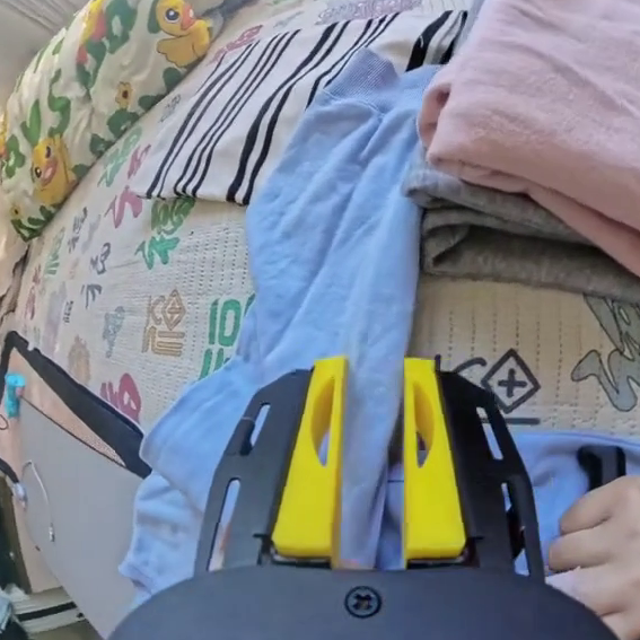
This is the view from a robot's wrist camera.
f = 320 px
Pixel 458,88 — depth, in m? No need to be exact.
0.12
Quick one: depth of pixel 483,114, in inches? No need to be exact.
5
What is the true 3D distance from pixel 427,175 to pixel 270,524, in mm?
177
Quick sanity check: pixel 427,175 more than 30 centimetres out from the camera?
no
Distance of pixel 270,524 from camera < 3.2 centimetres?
no
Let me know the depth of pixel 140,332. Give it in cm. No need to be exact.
38
